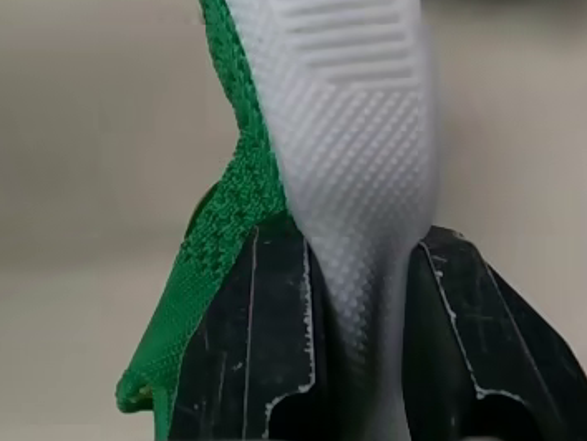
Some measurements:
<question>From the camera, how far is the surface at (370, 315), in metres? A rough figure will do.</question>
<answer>about 0.08 metres</answer>
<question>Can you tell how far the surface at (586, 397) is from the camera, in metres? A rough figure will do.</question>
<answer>about 0.06 metres</answer>
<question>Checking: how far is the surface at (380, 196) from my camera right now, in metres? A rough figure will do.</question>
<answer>about 0.08 metres</answer>
